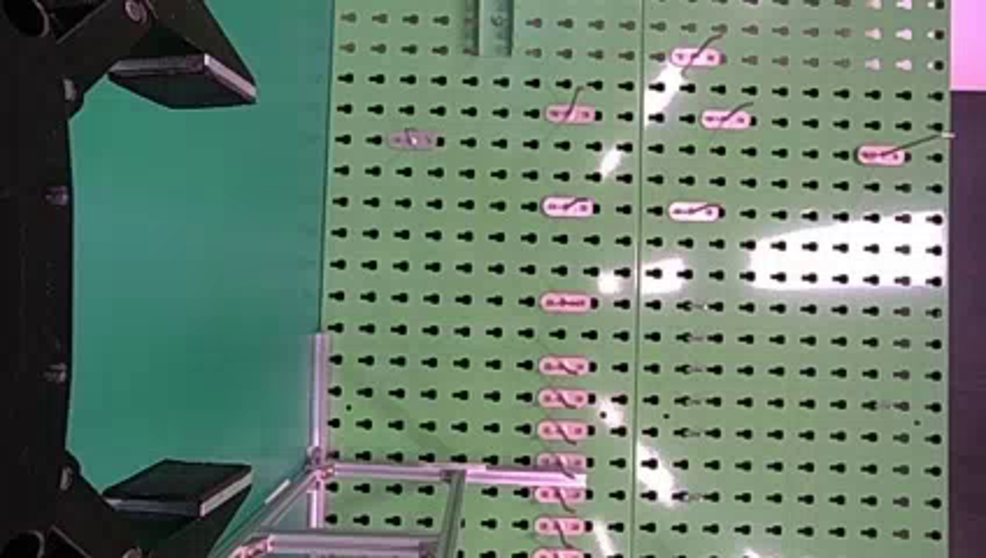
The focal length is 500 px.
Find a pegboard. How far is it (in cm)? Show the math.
Location: (638, 201)
Edges: (326, 279), (942, 279)
Apparent size = 942 - 326 = 616 px
Real size: about 97.5 cm
Distance from the camera = focal length * real size / apparent size = 500 * 97.5 / 616 = 79.1 cm
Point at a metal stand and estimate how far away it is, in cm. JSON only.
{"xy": [261, 535], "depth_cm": 52.9}
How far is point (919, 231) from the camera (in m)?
0.79
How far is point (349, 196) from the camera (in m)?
0.79
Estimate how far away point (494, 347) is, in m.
0.78
